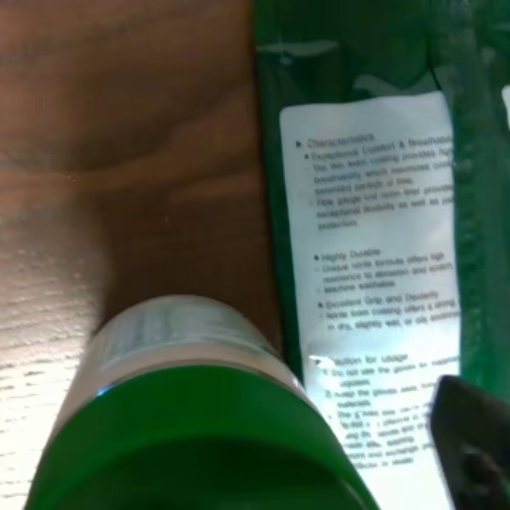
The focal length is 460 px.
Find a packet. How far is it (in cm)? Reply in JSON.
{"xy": [354, 106], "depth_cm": 14.3}
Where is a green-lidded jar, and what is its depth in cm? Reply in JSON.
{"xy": [190, 429], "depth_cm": 6.8}
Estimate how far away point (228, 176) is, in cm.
14.9
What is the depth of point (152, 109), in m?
0.14
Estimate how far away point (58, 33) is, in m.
0.14
